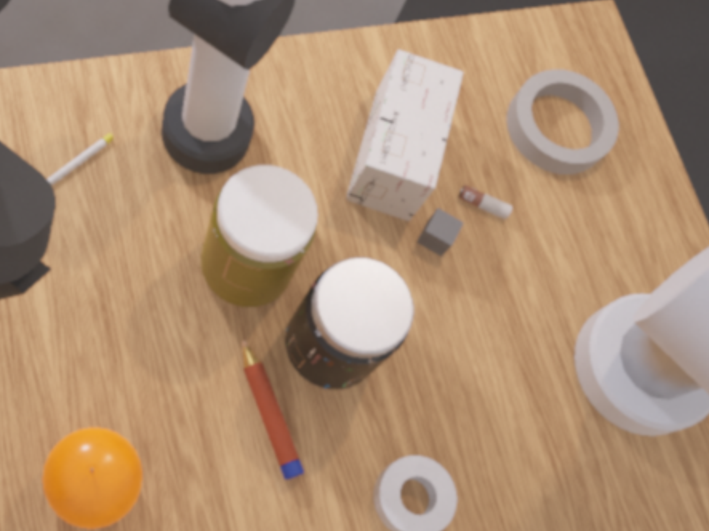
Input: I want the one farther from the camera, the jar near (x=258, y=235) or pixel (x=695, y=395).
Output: pixel (x=695, y=395)
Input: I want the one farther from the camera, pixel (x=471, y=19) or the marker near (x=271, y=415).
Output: pixel (x=471, y=19)
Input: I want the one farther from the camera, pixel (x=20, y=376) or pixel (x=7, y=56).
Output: pixel (x=7, y=56)
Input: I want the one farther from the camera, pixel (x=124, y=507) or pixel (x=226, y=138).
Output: pixel (x=226, y=138)
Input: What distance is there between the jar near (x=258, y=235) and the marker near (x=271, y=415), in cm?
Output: 16
